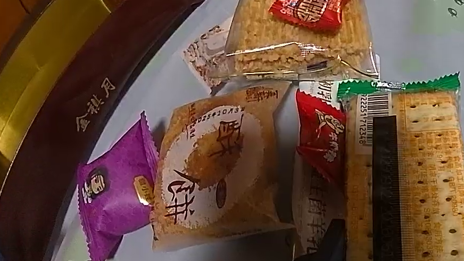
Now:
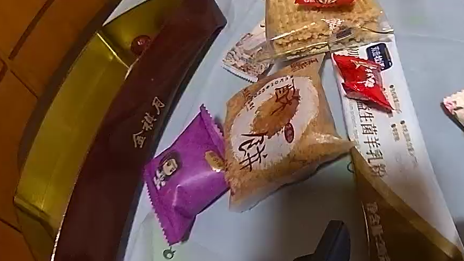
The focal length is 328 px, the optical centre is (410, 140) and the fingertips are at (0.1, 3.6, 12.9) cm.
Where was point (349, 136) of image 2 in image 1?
[293, 211]
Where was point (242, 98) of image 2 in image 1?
[186, 117]
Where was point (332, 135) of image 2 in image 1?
[269, 212]
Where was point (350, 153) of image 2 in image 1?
[289, 233]
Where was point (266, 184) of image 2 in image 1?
[194, 239]
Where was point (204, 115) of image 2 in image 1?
[143, 126]
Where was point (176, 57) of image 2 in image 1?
[144, 28]
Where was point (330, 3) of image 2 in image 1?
[309, 22]
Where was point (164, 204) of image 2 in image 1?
[90, 221]
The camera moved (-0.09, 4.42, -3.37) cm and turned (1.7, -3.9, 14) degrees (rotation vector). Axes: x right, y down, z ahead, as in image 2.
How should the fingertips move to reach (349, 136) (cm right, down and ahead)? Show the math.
In image 1: (293, 211)
Lens distortion: small
Without the rotation = (293, 211) rotated by (-1.7, 3.9, -14) degrees = (338, 243)
Parallax in y = 243 − 136 = 107 px
Pixels from centre = 243 − 140 = 103 px
Depth = (focal length × move down − pixels from centre × move ahead) ÷ parallax = (328 × 4.42 − 103 × (-3.37)) ÷ 107 = (1449.76 − (-347.11)) ÷ 107 = 1796.87 ÷ 107 = 16.8 cm
Right of the camera = (x − centre x) × depth ÷ focal length = (349 − 410) × 16.8 ÷ 328 = -3.1 cm
Down from the camera = (y − centre y) × depth ÷ focal length = (136 − 140) × 16.8 ÷ 328 = -0.2 cm
From the fingertips = (right, down, depth) − fingertips = (-3.1, -0.2, 16.8) − (0.1, 3.6, 12.9) = (-3.2, -3.8, 3.9) cm
If I closed now, would that point be between the fingertips? no
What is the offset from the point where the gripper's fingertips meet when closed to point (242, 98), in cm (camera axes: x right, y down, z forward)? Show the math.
In image 1: (186, 117)
Lens distortion: too large to triangulate
Estimated depth ≈ 17.8 cm
Right of the camera ≈ -10.1 cm
Down from the camera ≈ -2.5 cm
From the fingertips = (right, down, depth) − fingertips = (-10.1, -2.5, 17.8) − (0.1, 3.6, 12.9) = (-10.2, -6.1, 4.9) cm
If I closed now, would that point be between the fingertips? no
